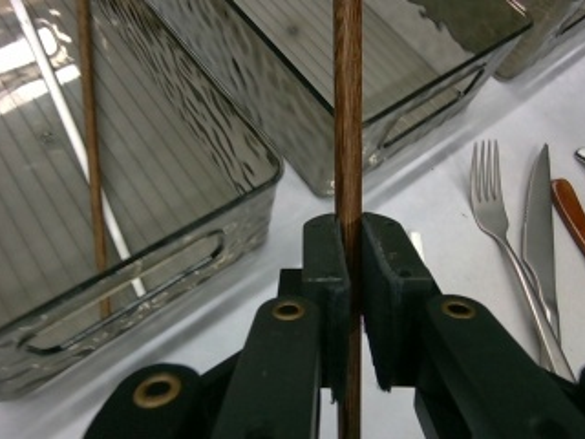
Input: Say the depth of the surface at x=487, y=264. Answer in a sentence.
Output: In this image, the depth of the surface at x=487, y=264 is roughly 0.244 metres.
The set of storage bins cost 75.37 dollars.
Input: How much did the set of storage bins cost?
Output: 75.37 dollars
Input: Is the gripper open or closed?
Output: The gripper is closed around a brown stick.
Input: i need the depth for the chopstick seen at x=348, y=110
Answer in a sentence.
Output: The chopstick seen at x=348, y=110 appears at a camera distance of 0.094 metres.
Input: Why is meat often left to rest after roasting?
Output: Resting lets the juices settle so that the meat stays moist when it is cut.
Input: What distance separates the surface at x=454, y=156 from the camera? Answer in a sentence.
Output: In this image, the depth of the surface at x=454, y=156 is roughly 0.276 metres.
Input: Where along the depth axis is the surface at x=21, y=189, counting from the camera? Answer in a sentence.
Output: From the viewpoint of this photo, the surface at x=21, y=189 is 0.233 metres away.
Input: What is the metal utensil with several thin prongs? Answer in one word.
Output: Fork
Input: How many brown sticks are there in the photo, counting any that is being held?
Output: Two brown sticks
